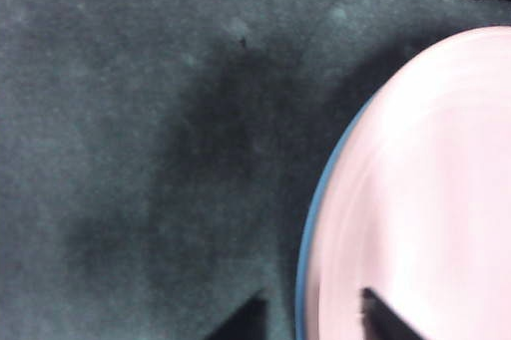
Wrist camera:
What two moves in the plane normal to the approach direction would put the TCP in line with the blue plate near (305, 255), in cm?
left by 0.4; up by 0.5
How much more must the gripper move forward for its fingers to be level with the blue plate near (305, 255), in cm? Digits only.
1.8
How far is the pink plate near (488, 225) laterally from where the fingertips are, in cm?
right by 7.3
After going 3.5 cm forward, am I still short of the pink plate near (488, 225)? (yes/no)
Yes
